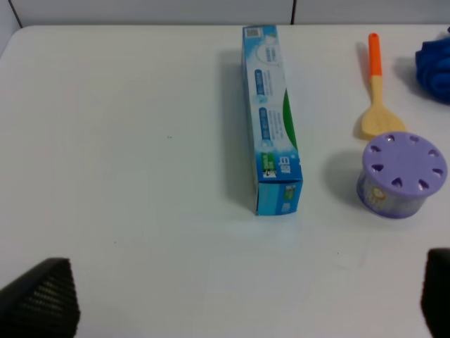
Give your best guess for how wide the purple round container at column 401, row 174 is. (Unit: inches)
Best guess: 3.4 in.

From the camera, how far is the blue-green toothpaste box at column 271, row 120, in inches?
17.3 in or so.

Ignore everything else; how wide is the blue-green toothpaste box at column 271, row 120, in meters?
The blue-green toothpaste box at column 271, row 120: about 0.045 m.

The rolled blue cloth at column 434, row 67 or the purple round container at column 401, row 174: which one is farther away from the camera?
The rolled blue cloth is further away.

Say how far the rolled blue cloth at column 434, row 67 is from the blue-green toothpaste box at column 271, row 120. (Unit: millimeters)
About 227 mm, straight-line.

